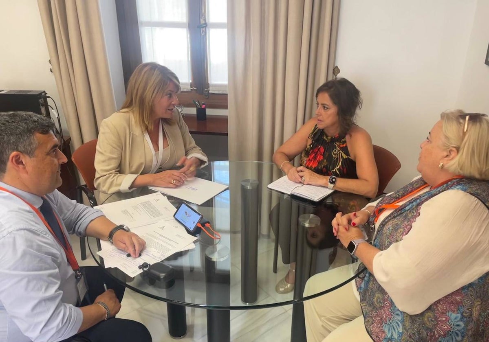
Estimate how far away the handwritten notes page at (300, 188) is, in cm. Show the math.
Opposite edges: (273, 181), (326, 197)
Physical size ≈ 28.6 cm
Apparent size = √((326 − 273)² + (197 − 181)²) = 55 px
Focal length ≈ 350 px
Distance = focal length × physical size / apparent size = 350 × 28.6 / 55 = 182.0 cm
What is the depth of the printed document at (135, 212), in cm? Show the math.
Opposite edges: (95, 207), (176, 209)
Physical size ≈ 36.5 cm
Apparent size = √((176 − 95)² + (209 − 207)²) = 81 px
Distance = focal length × physical size / apparent size = 350 × 36.5 / 81 = 157.7 cm
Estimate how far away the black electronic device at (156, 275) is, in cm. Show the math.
Opposite edges: (142, 275), (175, 275)
Physical size ≈ 11.3 cm
Apparent size = 175 − 142 = 33 px
Distance = focal length × physical size / apparent size = 350 × 11.3 / 33 = 119.8 cm
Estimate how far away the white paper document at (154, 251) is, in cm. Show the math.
Opposite edges: (104, 265), (183, 227)
Physical size ≈ 33.0 cm
Apparent size = √((183 − 104)² + (265 − 227)²) = 88 px
Distance = focal length × physical size / apparent size = 350 × 33.0 / 88 = 131.2 cm
